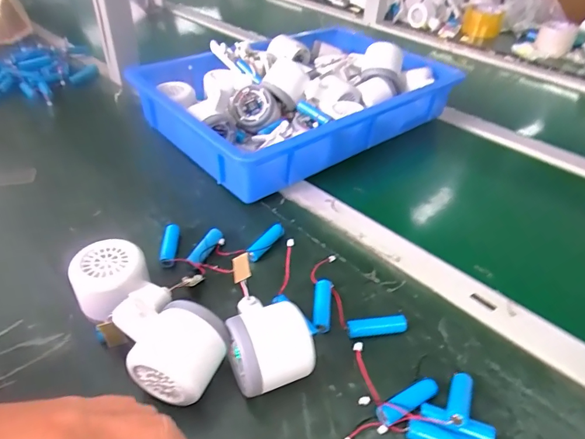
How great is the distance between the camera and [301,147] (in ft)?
1.528

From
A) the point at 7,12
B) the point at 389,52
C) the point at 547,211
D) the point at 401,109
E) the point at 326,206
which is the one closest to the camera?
the point at 326,206

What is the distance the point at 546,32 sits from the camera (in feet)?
3.157

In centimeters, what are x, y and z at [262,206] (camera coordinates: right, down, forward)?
(-3.5, -1.5, 49.2)

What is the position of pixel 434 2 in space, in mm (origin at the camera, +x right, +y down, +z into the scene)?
(359, -551, 1067)

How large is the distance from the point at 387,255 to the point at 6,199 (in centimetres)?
44.1

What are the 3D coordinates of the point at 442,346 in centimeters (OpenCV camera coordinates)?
(12.9, 10.9, 36.2)

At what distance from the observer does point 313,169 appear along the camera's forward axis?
519mm

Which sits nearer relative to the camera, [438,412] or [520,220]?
[438,412]

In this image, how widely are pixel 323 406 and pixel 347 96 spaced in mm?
414

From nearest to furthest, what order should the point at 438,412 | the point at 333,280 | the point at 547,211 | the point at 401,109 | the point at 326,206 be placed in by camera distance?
the point at 438,412 → the point at 333,280 → the point at 326,206 → the point at 401,109 → the point at 547,211

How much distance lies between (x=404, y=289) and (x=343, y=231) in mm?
93

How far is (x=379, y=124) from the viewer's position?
1.813 feet

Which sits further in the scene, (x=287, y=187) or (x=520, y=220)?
(x=520, y=220)

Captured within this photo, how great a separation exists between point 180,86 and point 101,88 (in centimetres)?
18.3

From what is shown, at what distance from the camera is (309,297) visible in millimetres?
394

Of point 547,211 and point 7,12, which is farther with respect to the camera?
point 7,12

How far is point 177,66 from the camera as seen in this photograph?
61.1 cm

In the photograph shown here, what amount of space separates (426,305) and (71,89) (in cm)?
63.2

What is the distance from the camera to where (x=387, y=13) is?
42.36 inches

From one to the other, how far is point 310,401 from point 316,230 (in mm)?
189

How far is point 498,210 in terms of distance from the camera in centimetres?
77.2

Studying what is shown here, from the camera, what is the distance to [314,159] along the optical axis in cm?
50.4
